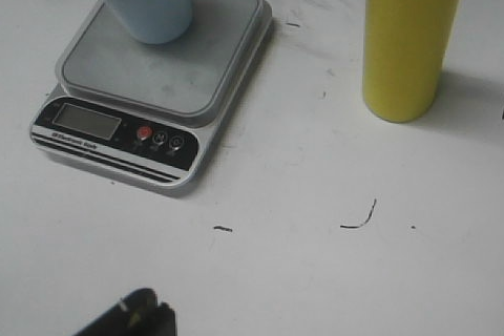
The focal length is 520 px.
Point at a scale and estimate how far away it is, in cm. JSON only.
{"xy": [134, 113], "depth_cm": 43.1}
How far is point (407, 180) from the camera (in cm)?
42.0
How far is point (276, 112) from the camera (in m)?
0.45
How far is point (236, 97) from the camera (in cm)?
45.9
